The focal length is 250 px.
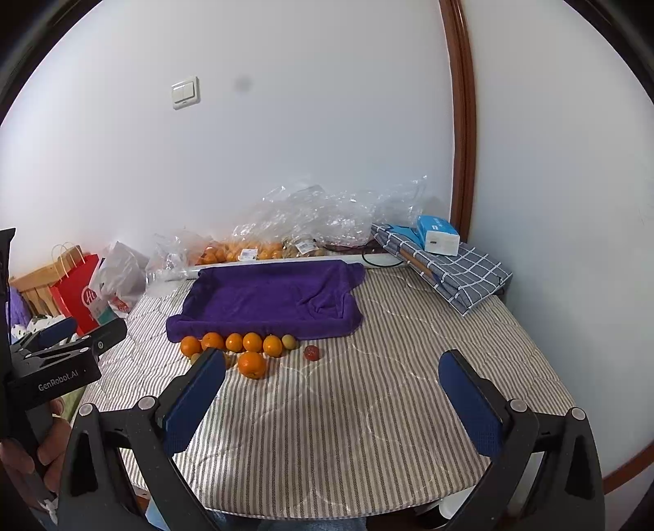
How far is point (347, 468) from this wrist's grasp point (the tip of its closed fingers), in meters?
0.219

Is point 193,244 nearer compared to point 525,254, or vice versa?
point 525,254

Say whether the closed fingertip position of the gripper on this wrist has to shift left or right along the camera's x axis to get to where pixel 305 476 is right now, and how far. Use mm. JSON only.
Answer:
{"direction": "left", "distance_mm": 32}

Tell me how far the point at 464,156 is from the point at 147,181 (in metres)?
0.988

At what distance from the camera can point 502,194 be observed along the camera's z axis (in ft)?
1.705

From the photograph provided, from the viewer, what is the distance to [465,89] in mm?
499

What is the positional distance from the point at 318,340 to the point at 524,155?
0.604m

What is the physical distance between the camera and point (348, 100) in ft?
1.844

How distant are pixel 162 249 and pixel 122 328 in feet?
1.611

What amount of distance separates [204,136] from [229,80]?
0.179m

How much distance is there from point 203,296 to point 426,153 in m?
0.720

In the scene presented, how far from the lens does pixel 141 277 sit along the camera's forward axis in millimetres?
661

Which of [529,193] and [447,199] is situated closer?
[529,193]

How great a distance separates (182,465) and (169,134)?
798 mm

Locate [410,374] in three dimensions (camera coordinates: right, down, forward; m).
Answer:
(0.120, 0.147, 0.350)

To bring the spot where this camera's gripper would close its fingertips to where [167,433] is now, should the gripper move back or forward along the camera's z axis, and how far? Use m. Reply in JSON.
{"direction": "back", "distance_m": 0.072}

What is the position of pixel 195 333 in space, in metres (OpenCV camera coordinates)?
(-0.258, 0.105, 0.418)

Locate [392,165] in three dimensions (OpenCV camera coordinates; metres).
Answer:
(0.176, -0.326, 0.668)

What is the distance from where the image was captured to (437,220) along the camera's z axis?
2.043ft

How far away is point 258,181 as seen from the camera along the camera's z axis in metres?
0.659

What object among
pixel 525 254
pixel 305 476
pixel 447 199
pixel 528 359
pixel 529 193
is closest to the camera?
pixel 305 476

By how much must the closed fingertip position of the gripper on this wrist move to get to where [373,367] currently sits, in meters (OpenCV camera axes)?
(0.063, 0.102, 0.240)

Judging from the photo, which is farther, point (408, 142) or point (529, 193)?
point (408, 142)

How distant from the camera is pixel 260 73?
1.623 ft

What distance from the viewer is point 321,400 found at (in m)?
0.323

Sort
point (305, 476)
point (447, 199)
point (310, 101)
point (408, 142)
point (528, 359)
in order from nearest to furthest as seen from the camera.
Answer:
1. point (305, 476)
2. point (528, 359)
3. point (310, 101)
4. point (408, 142)
5. point (447, 199)

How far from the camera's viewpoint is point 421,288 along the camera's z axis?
0.534 m
